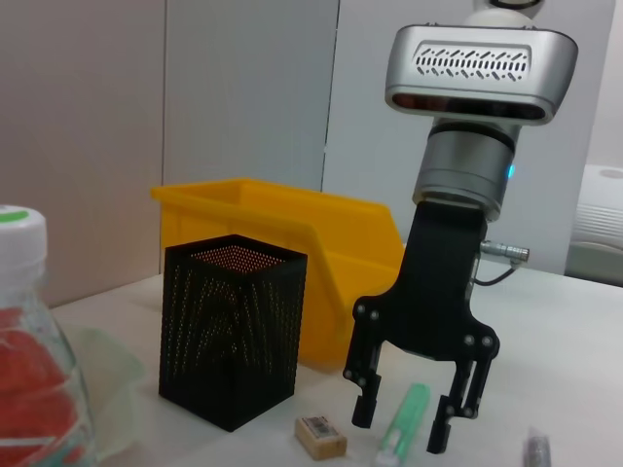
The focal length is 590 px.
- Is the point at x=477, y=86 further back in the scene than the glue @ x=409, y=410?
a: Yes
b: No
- b
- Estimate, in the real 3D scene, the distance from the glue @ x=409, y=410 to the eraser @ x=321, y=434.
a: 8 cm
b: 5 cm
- a
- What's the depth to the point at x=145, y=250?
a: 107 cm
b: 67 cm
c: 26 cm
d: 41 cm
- b
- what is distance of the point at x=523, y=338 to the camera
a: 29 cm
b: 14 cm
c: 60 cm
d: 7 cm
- c
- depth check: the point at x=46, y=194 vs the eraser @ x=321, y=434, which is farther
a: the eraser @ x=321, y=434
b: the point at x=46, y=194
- b
